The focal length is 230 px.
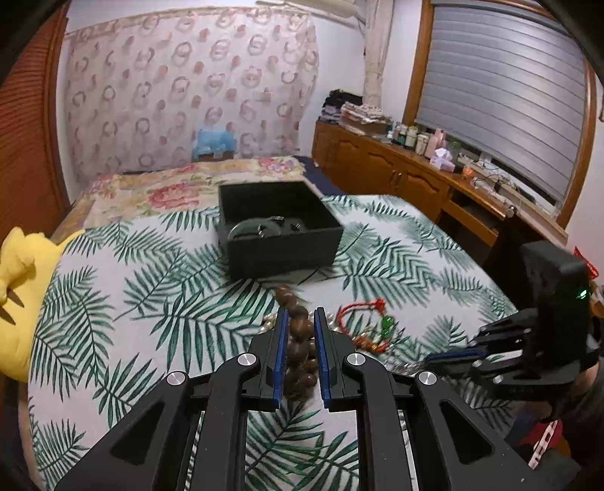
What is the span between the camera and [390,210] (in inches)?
17.20

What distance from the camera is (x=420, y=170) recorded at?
1202 mm

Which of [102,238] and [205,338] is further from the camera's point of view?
[102,238]

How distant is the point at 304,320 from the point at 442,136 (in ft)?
5.383

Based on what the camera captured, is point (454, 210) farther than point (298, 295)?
Yes

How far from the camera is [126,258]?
0.239 meters

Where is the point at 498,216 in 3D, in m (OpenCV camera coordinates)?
(0.966, -0.201, 0.822)

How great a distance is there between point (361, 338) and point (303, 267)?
0.346 ft

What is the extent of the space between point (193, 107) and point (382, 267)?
6.559ft

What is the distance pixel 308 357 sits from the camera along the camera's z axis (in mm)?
124

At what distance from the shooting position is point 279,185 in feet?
1.061

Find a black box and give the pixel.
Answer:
[279,230]

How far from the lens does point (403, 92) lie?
1486 mm

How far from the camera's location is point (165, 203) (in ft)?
2.919

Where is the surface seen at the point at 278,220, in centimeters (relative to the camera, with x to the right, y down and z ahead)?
(-3.4, -5.3, 32.9)

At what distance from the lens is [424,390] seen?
5.9cm

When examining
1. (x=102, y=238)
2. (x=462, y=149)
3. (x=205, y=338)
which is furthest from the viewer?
(x=462, y=149)

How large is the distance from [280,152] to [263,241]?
2087mm
